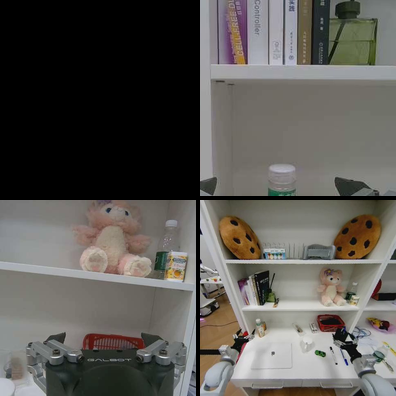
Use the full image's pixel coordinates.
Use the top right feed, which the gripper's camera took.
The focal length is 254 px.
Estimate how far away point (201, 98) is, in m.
0.318
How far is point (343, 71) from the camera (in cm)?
31.7
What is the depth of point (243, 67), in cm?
31.7
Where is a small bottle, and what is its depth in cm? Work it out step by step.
Pixel: (281, 186)
Edges: (268, 184), (295, 184)
Size in the image = 295 − 268 = 27 px
True size ≈ 3.8 cm
Depth = focal length × true size / size in the image = 254 × 3.8 / 27 = 35.7 cm
